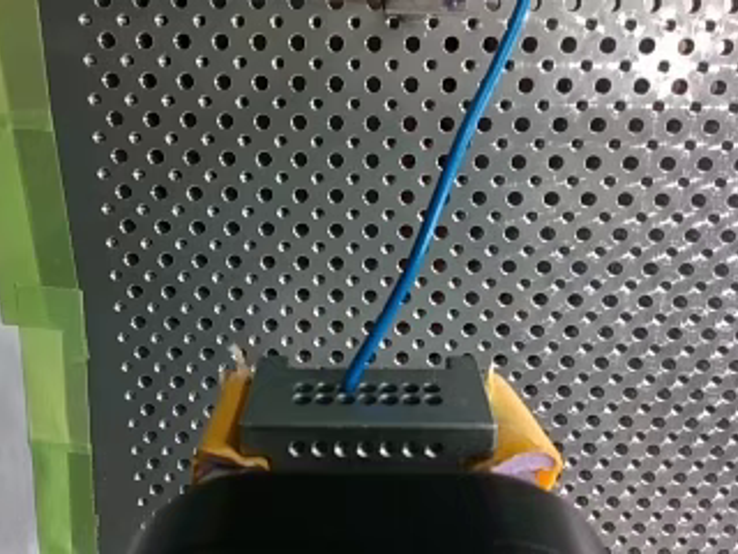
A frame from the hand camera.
Operator: How much distance separates the camera from point (363, 181)?
Robot: 389mm
Operator: How much distance separates the camera from point (111, 499)?
Robot: 462mm
Operator: How much distance separates the camera from point (630, 506)?
Robot: 456mm
Operator: How much distance separates the camera from point (192, 425)?
Robot: 445mm
Operator: How much distance separates the camera from point (1, 250)?
Robot: 406mm
Operator: How much distance separates the camera from point (109, 472)?
Robot: 454mm
Operator: the depth at point (49, 363)?
Robot: 429mm
Operator: Roughly how far is point (49, 363) from point (363, 181) in the actual scene?
Robot: 227mm
